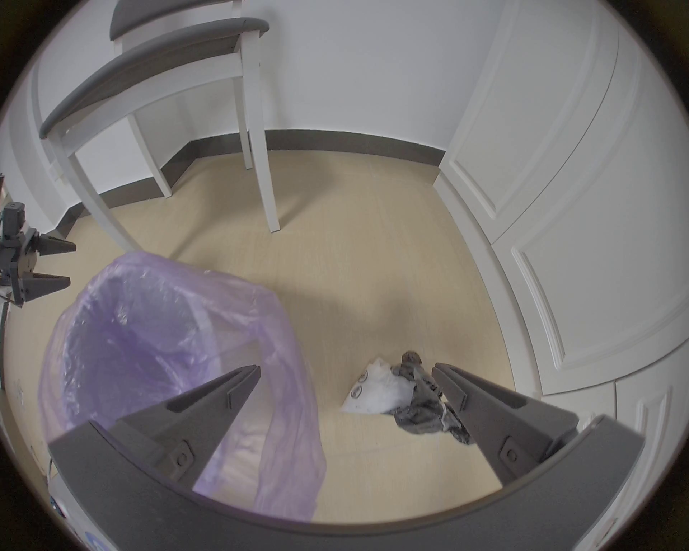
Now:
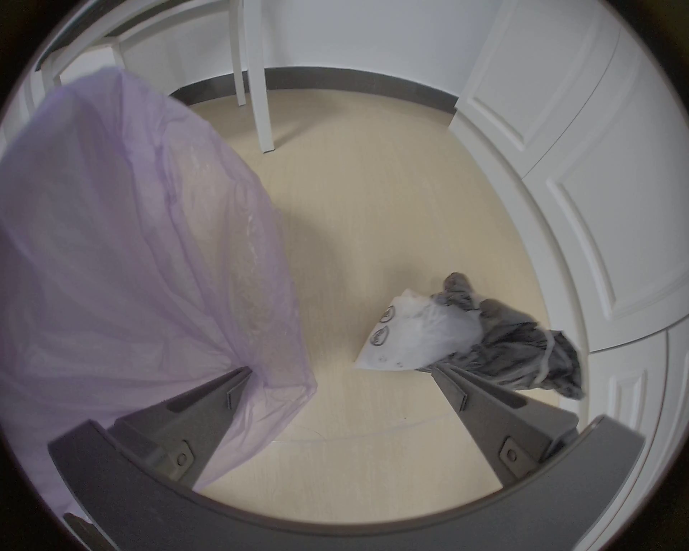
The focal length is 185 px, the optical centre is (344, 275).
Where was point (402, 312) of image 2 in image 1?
[372, 376]
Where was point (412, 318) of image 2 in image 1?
[377, 382]
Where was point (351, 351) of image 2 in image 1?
[339, 399]
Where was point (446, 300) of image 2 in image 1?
[398, 372]
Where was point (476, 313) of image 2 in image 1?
[413, 384]
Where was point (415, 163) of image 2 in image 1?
[397, 237]
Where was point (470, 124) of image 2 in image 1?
[451, 186]
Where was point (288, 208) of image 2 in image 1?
[294, 290]
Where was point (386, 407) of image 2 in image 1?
[363, 436]
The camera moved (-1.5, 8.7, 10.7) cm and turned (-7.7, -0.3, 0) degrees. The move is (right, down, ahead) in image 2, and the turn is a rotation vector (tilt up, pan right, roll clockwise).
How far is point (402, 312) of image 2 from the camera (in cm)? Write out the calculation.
In image 1: (372, 376)
Lens distortion: too large to triangulate
Depth by eye ≈ 19.2 cm
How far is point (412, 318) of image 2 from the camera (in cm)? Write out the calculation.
In image 1: (377, 382)
Lens distortion: too large to triangulate
Depth by eye ≈ 17.7 cm
